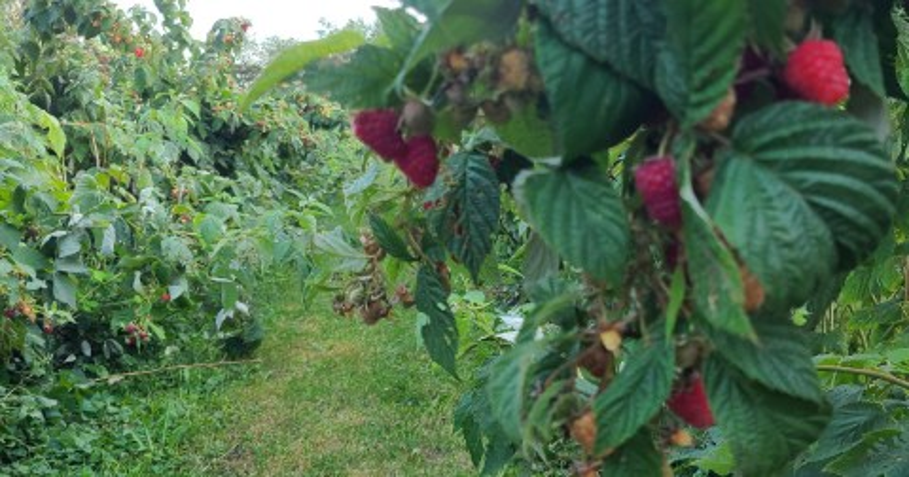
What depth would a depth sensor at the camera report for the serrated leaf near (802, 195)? 47.8 cm.
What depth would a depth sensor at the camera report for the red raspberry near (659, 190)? 48.2 cm.
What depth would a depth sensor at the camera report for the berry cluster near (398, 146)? 58.9 cm.
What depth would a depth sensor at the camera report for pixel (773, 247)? 46.4 cm.
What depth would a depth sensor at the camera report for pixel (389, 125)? 58.2 cm.
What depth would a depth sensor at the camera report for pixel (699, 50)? 47.3 cm.
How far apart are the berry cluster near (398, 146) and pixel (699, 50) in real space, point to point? 15.4 cm.
